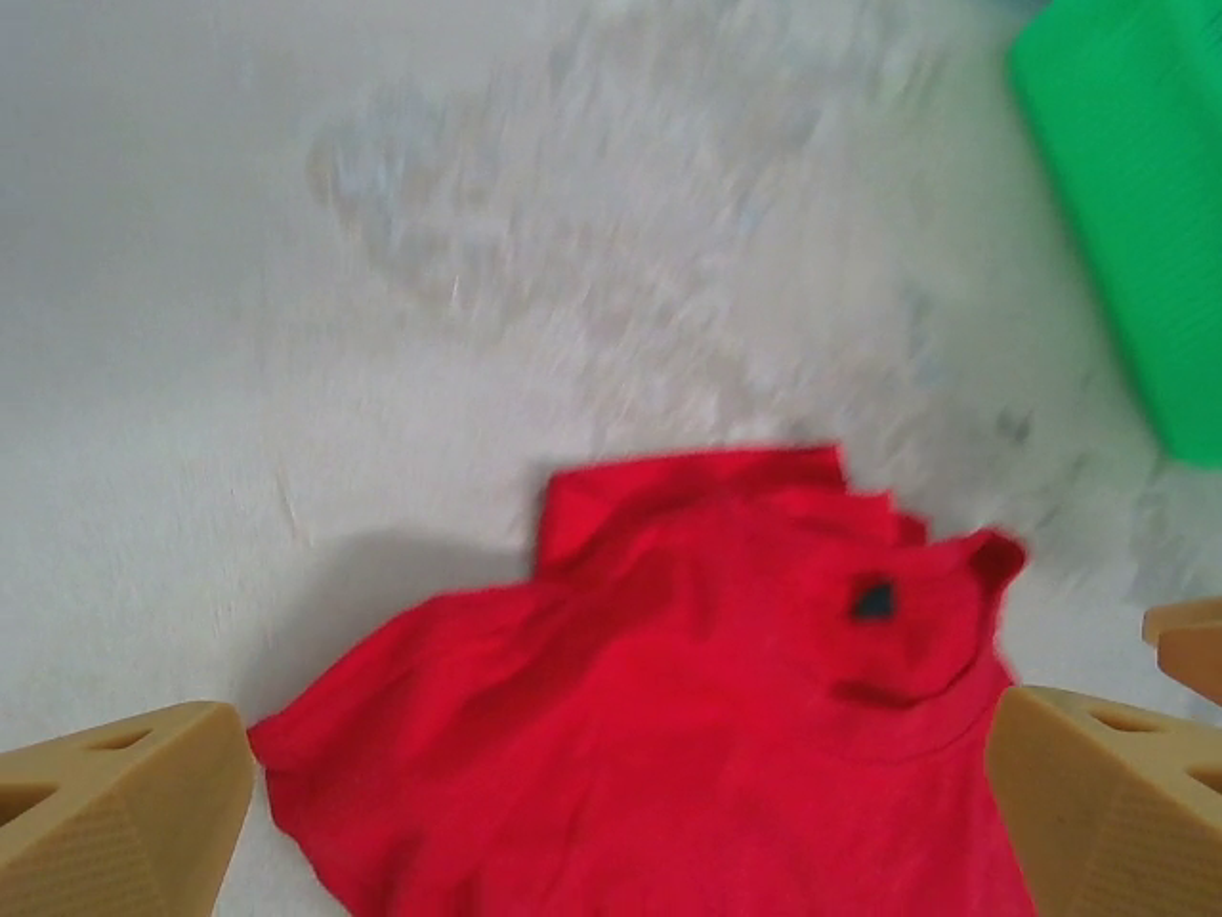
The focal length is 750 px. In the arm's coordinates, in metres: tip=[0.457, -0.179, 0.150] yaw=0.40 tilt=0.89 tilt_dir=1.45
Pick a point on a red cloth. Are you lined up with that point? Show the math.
Red cloth: at (669, 726)
Spot straight below the gripper: (374, 697)
Gap right in the image ≈ 0.089 m
Gap up in the image ≈ -0.010 m
Image right, in the arm's axes = (cos(yaw), sin(yaw)) = (cos(0.40), sin(0.40)) = (0.921, 0.389)
Image up, in the arm's axes = (-sin(yaw), cos(yaw)) = (-0.389, 0.921)
Move = gap right × image right + gap up × image up = 0.089 × (0.921, 0.389) + (-0.010) × (-0.389, 0.921) = (0.086, 0.025) m
New position = tip + move = (0.457, -0.179) + (0.086, 0.025) = (0.543, -0.154) m
Distance to move = √(0.086² + 0.025²) = 0.090 m
Lined up (within 0.02 m)? 0.090 ≥ 0.02, so no
